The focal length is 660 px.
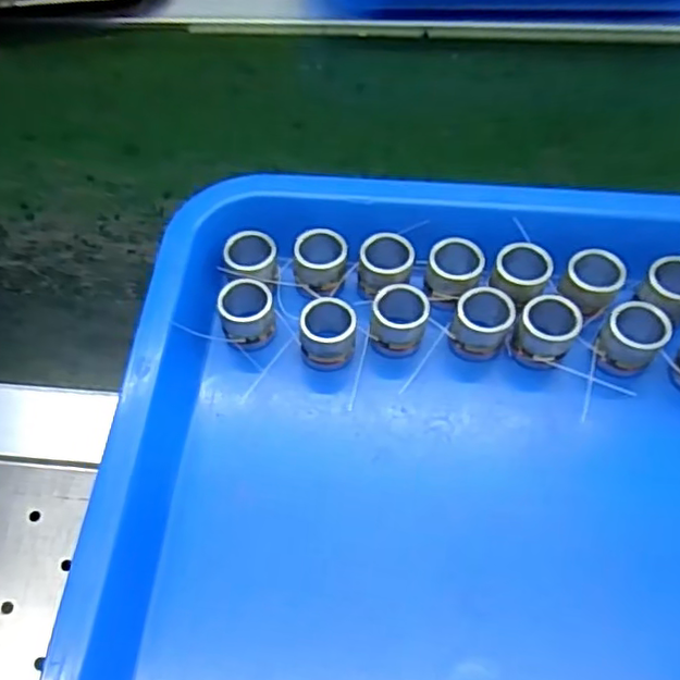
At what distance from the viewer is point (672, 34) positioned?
1.591 feet

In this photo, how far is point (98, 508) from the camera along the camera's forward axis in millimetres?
229

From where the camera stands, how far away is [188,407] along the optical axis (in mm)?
288

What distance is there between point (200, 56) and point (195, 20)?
4.3 cm

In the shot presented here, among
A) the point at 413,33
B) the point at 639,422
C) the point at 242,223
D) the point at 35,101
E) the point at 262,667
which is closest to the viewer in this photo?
the point at 262,667

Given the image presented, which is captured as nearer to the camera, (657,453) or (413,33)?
(657,453)

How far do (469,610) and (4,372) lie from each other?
0.238 metres

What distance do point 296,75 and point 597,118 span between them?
185 mm

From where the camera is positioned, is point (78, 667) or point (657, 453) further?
point (657, 453)

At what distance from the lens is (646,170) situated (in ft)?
1.357

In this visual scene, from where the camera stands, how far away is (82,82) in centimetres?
45.2

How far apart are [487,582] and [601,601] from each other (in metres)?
0.043

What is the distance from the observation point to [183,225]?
1.019 feet

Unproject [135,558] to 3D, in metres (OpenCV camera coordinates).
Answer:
(-0.079, 0.084, 0.234)

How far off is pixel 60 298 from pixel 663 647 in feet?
1.037

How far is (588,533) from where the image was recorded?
26.6 cm

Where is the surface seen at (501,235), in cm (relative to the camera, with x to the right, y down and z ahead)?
(7.3, -4.4, 32.7)

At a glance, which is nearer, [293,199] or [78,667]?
[78,667]

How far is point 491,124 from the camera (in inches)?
16.90

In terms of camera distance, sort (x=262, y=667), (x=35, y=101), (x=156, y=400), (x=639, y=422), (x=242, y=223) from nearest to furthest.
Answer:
(x=262, y=667) < (x=156, y=400) < (x=639, y=422) < (x=242, y=223) < (x=35, y=101)

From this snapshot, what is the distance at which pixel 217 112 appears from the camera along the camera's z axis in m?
0.433

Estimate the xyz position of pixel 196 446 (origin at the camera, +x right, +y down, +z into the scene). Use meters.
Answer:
(-0.064, 0.049, 0.281)

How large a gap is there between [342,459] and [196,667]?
10.5 centimetres
